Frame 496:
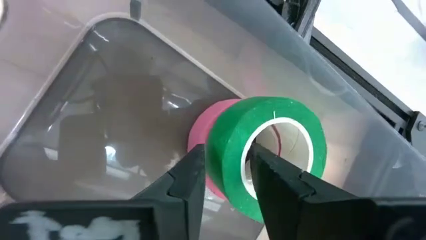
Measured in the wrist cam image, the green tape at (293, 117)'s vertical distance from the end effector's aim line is 0.020 metres up.
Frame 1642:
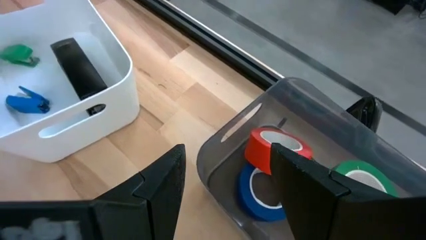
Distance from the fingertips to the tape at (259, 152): 0.097 metres.
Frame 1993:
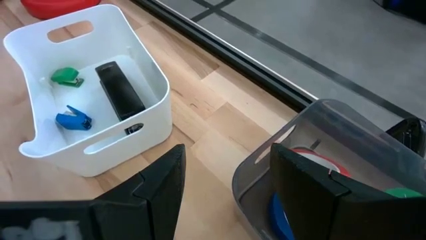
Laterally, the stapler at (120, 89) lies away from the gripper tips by 0.123 metres left.
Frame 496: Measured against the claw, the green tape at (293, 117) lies right.
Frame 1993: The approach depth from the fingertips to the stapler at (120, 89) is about 0.166 metres.
